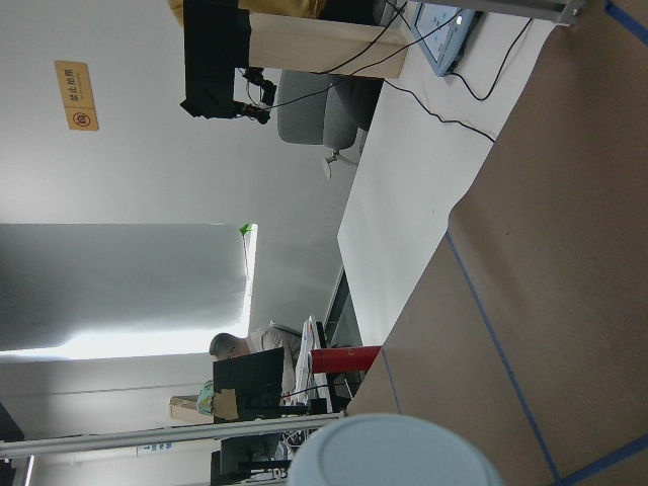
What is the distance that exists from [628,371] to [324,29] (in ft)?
3.29

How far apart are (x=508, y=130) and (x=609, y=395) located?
34.5 centimetres

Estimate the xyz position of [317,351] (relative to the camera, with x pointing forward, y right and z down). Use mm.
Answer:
(1286, -21, 303)

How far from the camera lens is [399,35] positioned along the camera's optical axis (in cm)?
117.5

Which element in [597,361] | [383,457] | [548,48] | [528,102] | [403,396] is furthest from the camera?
[403,396]

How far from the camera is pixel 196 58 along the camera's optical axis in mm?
1107

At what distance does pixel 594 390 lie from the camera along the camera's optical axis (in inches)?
19.35

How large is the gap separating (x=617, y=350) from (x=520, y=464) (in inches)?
9.22

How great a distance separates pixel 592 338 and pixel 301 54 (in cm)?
93.1

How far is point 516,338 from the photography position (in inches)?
24.25

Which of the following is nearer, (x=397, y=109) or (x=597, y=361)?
(x=597, y=361)

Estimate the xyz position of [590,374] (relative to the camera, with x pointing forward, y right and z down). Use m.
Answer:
(0.497, 0.283, 0.141)

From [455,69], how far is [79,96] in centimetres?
220.8

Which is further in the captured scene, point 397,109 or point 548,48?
point 397,109

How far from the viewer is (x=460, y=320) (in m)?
0.75

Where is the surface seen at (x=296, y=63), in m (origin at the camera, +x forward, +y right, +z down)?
(1.167, -0.072, -0.444)

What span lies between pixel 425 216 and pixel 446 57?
0.35m

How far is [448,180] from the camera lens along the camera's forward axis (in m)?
0.99

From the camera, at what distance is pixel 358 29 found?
3.888 feet

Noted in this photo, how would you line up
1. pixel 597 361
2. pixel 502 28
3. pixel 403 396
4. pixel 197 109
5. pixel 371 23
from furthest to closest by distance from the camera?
pixel 371 23 > pixel 197 109 > pixel 403 396 > pixel 502 28 > pixel 597 361

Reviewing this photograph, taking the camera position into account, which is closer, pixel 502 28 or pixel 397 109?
pixel 502 28

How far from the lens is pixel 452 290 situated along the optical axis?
0.78 meters

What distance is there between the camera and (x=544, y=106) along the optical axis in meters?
0.56
